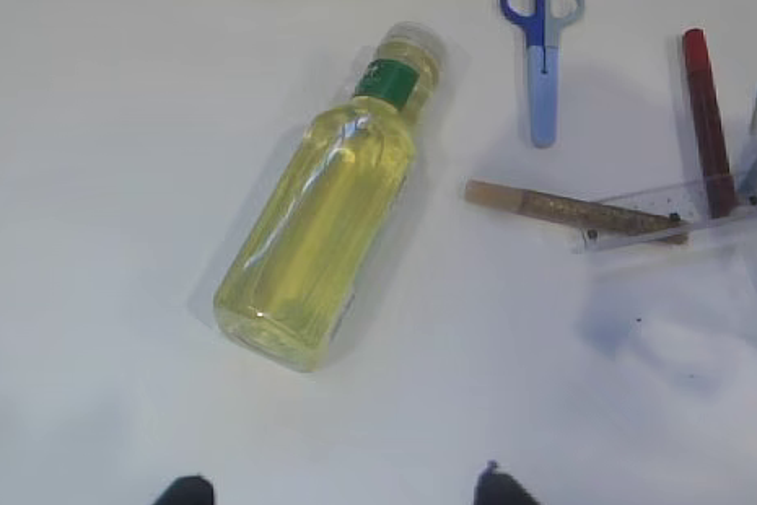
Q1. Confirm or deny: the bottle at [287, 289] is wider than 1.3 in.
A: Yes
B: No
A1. A: Yes

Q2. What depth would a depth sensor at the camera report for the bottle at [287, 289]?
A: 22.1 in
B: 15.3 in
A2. B: 15.3 in

